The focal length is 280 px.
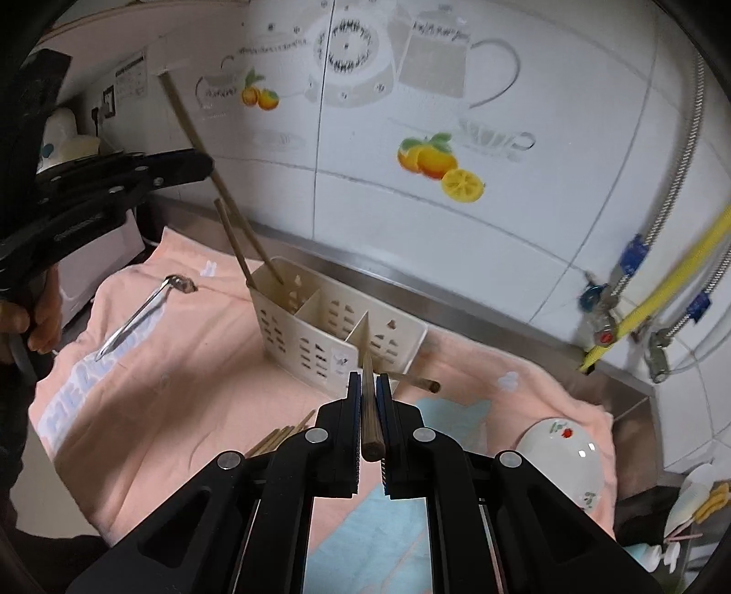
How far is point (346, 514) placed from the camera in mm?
264

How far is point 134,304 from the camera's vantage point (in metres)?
0.385

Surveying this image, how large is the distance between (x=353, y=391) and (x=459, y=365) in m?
0.330

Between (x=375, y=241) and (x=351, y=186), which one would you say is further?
(x=375, y=241)

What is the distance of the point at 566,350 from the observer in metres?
0.324

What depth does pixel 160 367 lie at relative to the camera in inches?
13.42

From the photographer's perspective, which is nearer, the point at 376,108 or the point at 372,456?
the point at 372,456

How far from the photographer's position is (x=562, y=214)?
9.15 inches

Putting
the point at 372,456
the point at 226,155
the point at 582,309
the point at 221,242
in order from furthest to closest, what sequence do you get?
the point at 221,242 > the point at 226,155 > the point at 582,309 > the point at 372,456

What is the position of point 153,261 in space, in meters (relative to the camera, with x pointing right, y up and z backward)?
(-0.442, 0.103, -0.461)

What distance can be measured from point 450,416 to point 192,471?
356 mm

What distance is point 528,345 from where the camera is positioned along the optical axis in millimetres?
339

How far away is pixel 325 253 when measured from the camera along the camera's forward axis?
0.384m

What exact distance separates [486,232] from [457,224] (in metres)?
0.036

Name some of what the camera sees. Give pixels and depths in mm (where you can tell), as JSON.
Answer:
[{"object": "white appliance", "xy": [87, 270]}, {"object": "yellow hose", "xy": [658, 293]}, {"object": "pink towel", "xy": [183, 411], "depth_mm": 308}, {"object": "metal spoon", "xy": [181, 284], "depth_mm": 421}, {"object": "white dish", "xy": [567, 462], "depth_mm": 303}, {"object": "white slotted utensil holder", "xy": [338, 329]}]

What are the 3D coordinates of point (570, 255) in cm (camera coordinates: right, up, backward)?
(23.7, 6.4, -25.6)

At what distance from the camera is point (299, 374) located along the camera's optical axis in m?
0.364

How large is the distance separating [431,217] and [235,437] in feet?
1.183
